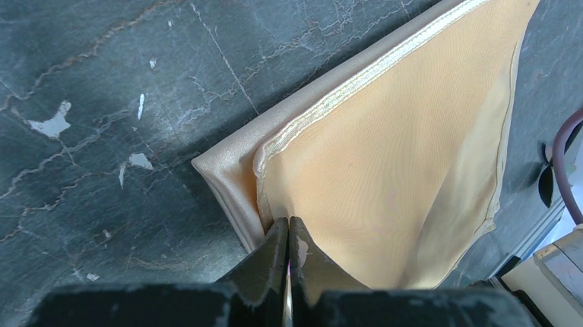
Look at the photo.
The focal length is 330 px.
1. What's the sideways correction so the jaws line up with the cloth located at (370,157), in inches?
Right by 1.7in
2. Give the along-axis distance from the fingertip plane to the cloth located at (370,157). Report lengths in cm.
Around 4.2cm
